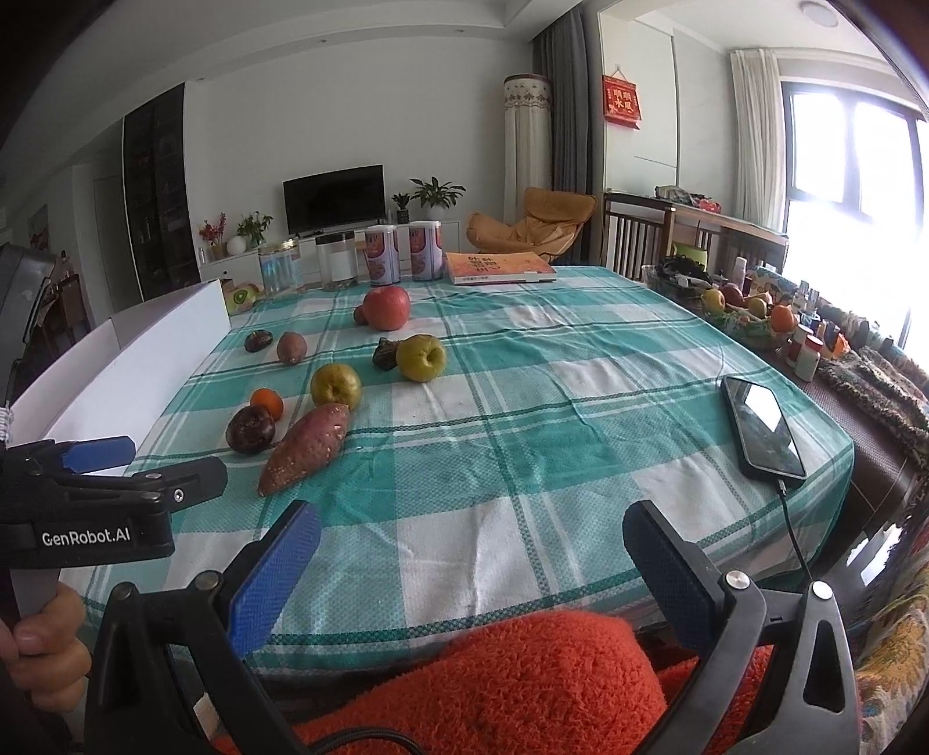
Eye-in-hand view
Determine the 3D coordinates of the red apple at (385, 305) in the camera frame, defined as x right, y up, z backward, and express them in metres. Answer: (-0.113, 0.125, -0.454)
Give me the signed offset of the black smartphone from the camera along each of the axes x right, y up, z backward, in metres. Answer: (0.267, -0.049, -0.233)
